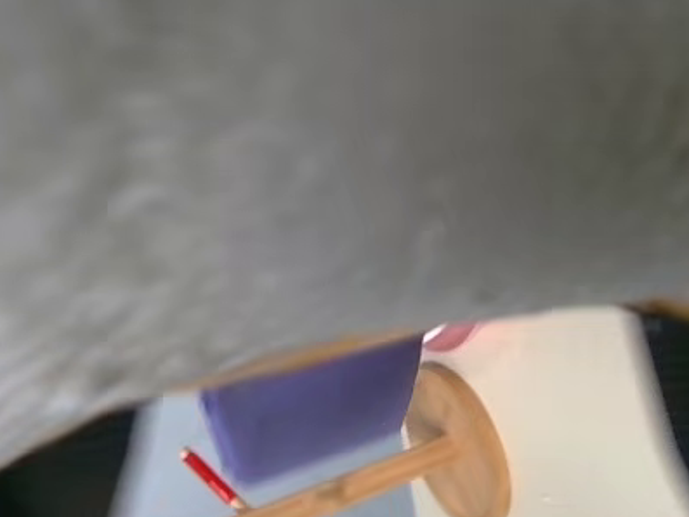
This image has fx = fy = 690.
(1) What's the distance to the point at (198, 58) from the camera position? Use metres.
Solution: 0.043m
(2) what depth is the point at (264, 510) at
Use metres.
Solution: 0.486m
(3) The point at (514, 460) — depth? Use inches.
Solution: 19.0in
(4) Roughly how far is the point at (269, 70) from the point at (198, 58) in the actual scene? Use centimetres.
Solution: 0.5cm
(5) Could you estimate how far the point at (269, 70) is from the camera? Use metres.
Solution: 0.044m
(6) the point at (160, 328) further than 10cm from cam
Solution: nope
